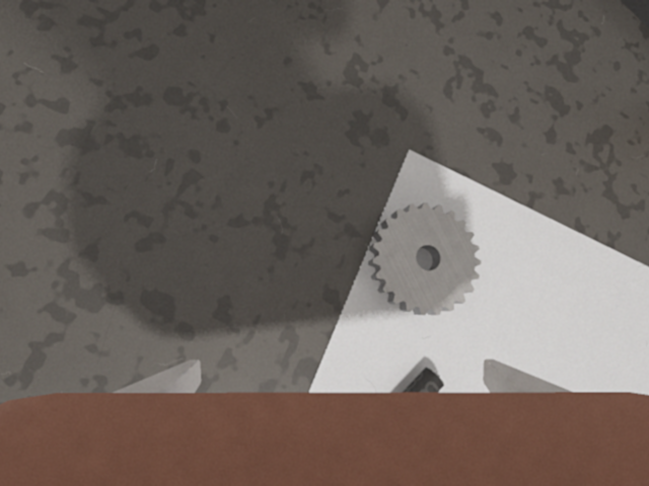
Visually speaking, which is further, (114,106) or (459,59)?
(459,59)

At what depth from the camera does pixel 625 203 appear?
0.658ft

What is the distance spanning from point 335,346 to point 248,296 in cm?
4.3

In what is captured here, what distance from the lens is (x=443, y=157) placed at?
0.19 m

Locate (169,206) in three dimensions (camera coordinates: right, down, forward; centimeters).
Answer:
(-6.6, -1.6, 16.8)

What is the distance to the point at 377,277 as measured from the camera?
16.5cm

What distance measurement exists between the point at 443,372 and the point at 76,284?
15.8cm

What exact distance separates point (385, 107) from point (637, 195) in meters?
0.14

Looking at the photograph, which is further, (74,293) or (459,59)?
(459,59)

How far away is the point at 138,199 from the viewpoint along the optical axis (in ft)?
0.55

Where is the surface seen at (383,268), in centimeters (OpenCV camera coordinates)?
(2.6, 1.1, 16.6)

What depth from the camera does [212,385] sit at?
6.25 inches

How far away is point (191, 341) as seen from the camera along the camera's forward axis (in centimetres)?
16.0

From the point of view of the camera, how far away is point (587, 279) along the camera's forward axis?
0.620 ft

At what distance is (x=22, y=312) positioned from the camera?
154 millimetres

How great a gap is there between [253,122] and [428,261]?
103 mm

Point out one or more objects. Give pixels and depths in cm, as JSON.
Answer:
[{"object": "gear", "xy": [442, 250], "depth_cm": 17.1}]
